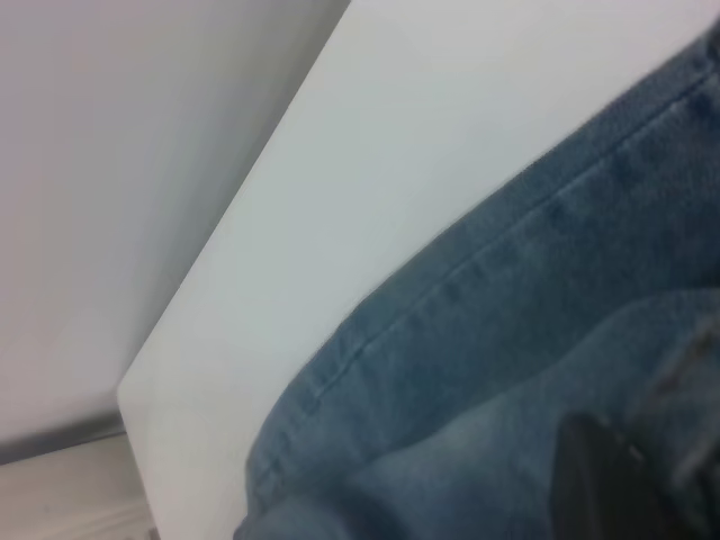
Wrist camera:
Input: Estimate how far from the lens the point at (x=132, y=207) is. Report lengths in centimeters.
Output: Approximately 48.9 cm.
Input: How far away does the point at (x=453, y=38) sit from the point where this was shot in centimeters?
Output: Approximately 30.4 cm.
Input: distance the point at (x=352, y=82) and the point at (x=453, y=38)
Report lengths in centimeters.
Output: Approximately 8.2 cm.
